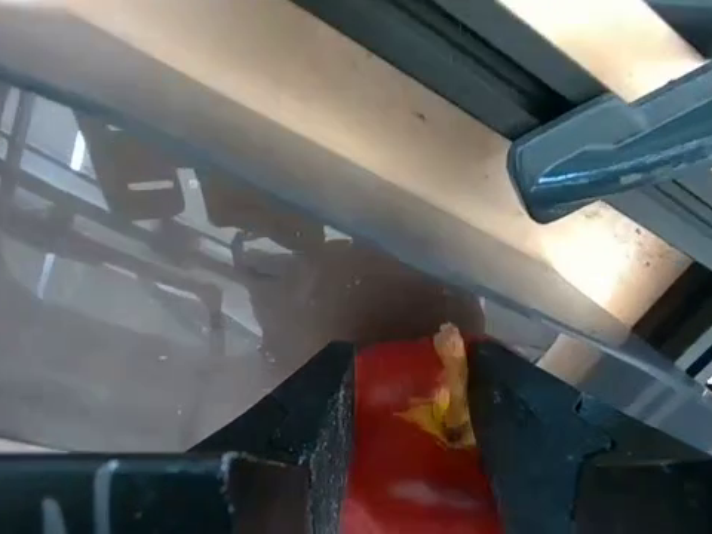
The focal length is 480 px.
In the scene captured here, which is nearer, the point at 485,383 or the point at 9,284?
the point at 485,383

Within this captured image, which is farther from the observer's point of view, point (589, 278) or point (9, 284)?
point (589, 278)

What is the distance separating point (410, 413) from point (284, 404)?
0.037 m

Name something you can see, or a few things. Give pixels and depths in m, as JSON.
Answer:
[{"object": "red apple", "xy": [398, 444], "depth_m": 0.096}, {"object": "stem", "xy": [453, 364], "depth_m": 0.101}]

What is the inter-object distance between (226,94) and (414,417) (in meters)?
0.085

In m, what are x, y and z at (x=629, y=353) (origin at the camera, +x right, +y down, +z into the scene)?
(0.085, 0.027, 0.145)

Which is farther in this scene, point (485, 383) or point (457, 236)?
point (457, 236)

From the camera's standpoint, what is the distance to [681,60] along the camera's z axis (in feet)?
0.389

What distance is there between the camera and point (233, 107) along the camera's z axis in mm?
114

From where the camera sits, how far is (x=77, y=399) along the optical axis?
0.147 meters

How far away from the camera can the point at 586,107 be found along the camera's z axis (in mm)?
102

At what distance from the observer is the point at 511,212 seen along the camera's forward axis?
0.452ft

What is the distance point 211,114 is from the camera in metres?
0.110

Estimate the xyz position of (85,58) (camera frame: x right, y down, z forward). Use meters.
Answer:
(-0.057, -0.044, 0.102)

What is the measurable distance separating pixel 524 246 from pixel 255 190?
0.265ft

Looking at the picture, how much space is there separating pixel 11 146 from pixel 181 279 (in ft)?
0.162

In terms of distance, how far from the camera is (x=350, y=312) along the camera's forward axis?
0.473 ft

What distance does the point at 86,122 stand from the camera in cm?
11.1
